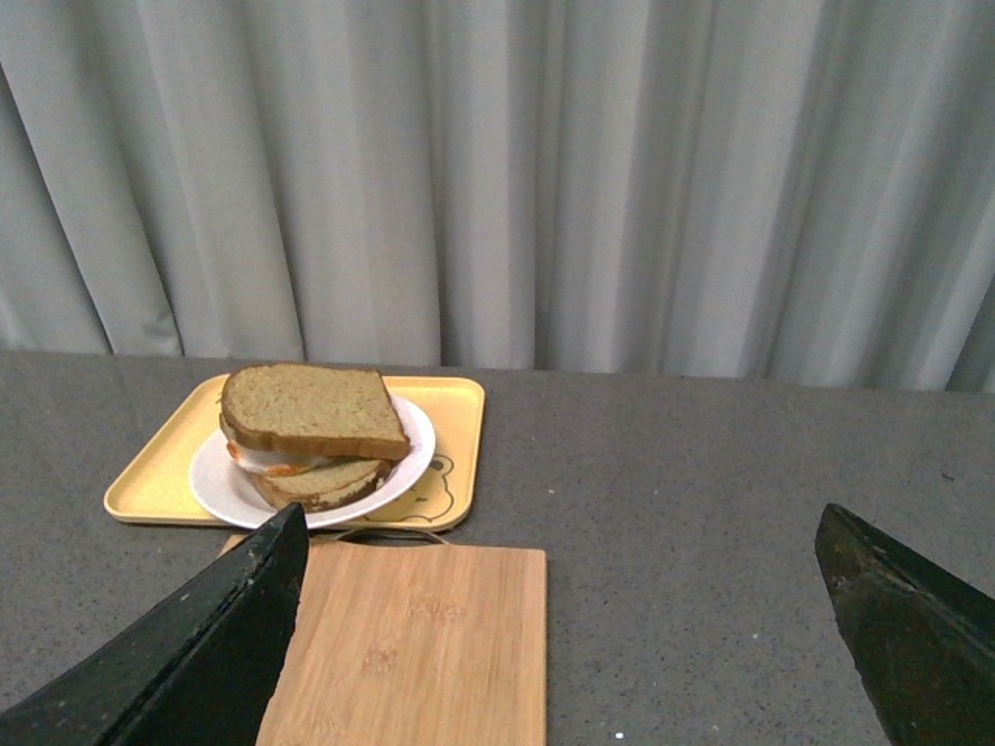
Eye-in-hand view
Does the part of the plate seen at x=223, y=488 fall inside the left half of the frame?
Yes
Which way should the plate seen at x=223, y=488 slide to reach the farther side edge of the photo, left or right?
Right
